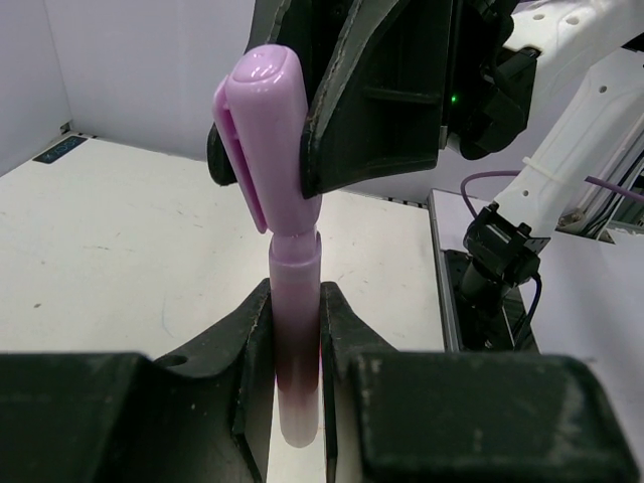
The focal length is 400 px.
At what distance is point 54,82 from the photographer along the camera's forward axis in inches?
29.00

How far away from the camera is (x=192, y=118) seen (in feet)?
2.50

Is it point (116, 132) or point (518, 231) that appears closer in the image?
point (518, 231)

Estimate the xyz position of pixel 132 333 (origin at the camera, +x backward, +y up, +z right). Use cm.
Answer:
(-44.0, -9.9, -20.4)

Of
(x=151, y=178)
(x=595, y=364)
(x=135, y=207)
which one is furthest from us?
(x=151, y=178)

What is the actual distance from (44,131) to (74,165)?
14.1 centimetres

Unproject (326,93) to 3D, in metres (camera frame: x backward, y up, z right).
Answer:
(-0.095, 0.037, 0.003)

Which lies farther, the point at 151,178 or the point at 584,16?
the point at 151,178

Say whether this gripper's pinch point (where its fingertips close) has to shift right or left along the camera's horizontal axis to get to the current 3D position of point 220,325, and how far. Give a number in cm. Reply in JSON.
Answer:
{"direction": "left", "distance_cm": 1.8}

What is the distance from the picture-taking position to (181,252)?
0.55 m

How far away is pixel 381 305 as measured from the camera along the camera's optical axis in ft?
1.75

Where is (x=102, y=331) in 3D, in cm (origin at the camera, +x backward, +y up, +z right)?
(-43.5, -9.6, -23.6)

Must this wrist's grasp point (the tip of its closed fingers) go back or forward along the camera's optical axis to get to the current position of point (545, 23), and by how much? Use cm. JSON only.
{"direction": "forward", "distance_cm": 12.4}

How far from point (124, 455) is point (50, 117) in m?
0.90

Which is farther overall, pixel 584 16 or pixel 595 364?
pixel 595 364

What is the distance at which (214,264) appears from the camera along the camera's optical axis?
54.5 cm

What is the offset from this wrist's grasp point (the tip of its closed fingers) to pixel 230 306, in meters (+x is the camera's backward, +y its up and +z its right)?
(-0.343, -0.059, -0.099)

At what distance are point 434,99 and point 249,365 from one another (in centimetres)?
11.0

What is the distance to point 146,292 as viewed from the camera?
0.49 metres

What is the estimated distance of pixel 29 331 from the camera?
421mm

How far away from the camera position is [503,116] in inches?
9.96

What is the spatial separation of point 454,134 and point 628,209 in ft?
2.55

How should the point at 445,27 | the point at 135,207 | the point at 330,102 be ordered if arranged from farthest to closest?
the point at 135,207
the point at 445,27
the point at 330,102

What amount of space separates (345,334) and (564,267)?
718 millimetres

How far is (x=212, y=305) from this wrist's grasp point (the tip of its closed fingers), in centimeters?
36.5

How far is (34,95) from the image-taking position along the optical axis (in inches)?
27.34
